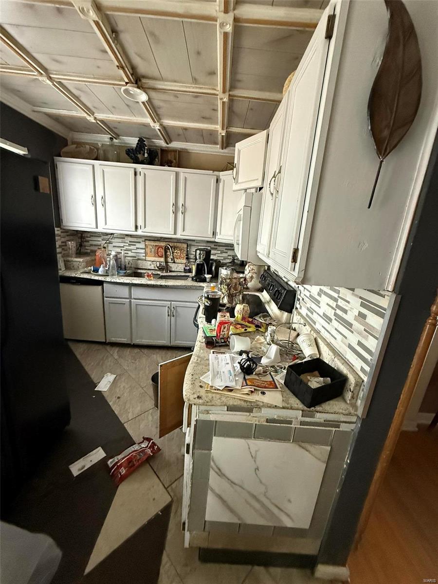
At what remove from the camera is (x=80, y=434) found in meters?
1.82

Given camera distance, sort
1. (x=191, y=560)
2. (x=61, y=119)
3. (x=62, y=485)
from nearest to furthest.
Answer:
1. (x=191, y=560)
2. (x=62, y=485)
3. (x=61, y=119)

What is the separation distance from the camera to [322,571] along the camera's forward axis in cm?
113

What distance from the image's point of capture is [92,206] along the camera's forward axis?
2928mm

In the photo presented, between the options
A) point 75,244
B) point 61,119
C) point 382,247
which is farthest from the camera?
point 75,244

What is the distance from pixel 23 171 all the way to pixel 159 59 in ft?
3.41

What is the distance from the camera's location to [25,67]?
5.39 feet

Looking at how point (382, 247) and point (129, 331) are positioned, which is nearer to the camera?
point (382, 247)

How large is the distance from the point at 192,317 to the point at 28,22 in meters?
2.52

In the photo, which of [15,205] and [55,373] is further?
[55,373]

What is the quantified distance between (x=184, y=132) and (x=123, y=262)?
5.84ft

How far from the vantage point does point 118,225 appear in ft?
9.80

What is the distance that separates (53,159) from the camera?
2.80 m

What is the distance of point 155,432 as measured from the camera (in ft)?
6.12

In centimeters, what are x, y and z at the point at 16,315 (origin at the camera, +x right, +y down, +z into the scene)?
(-113, 13, 130)

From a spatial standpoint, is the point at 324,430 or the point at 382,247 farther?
the point at 324,430

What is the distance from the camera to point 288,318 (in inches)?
68.4

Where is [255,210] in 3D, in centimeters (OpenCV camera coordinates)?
(26, -58, 168)

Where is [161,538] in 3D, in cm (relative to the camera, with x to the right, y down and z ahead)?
(-31, 131, 125)

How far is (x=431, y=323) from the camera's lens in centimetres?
85

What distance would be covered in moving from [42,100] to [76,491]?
3.17 metres

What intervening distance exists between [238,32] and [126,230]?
2.29 meters

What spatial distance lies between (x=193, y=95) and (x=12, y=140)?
6.10ft
